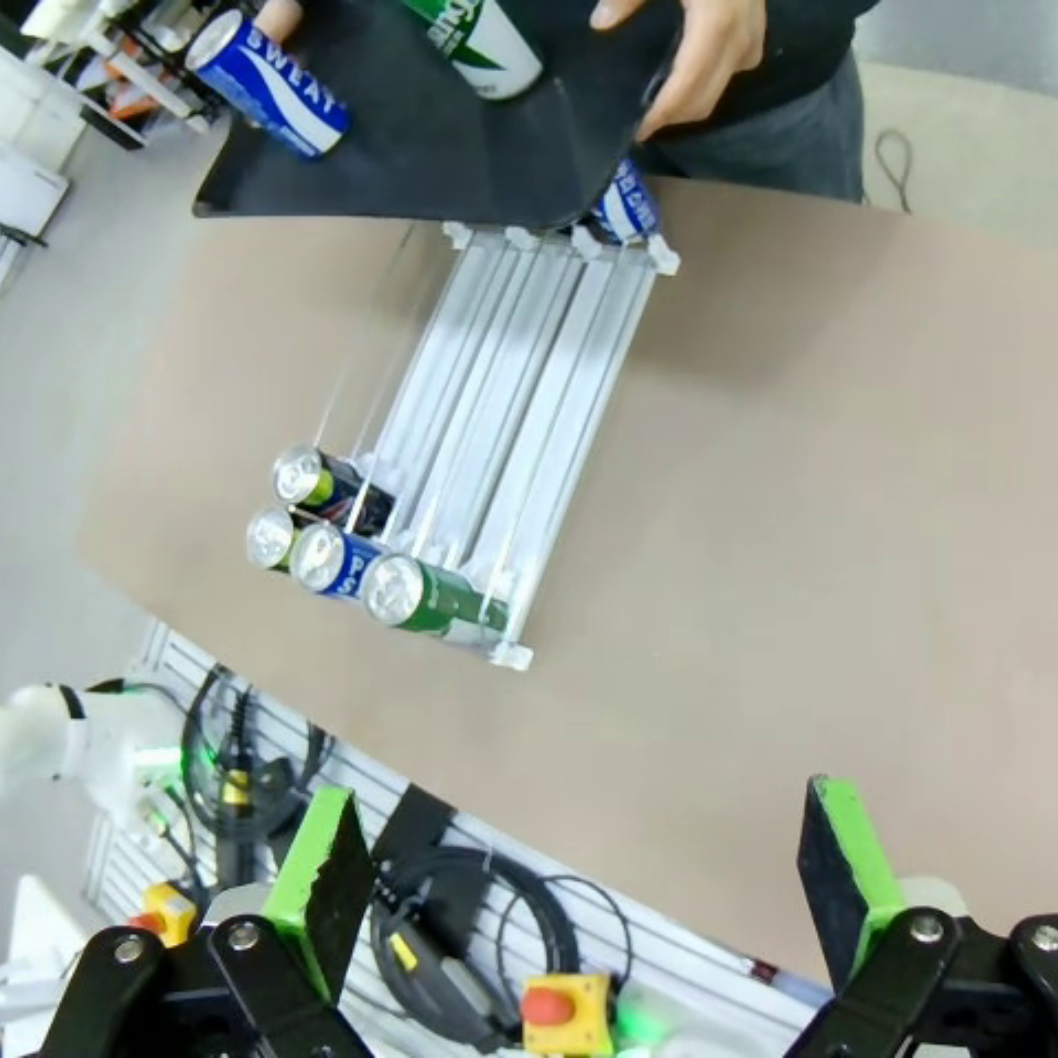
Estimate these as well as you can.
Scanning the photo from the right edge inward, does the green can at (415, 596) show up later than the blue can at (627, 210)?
yes
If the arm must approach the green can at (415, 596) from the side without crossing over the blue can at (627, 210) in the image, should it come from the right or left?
left
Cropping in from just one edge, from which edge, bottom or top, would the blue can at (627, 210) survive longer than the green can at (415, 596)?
bottom
